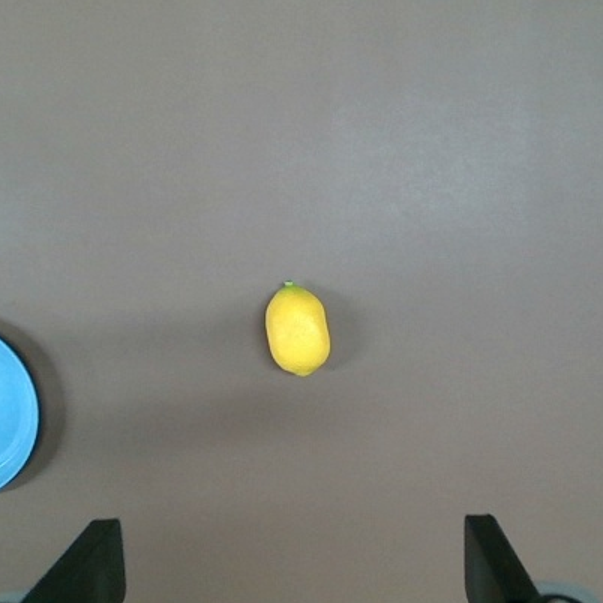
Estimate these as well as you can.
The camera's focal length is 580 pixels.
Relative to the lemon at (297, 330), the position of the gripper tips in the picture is lower.
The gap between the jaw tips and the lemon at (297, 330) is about 0.39 meters.
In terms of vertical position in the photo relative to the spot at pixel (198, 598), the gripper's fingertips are further up.
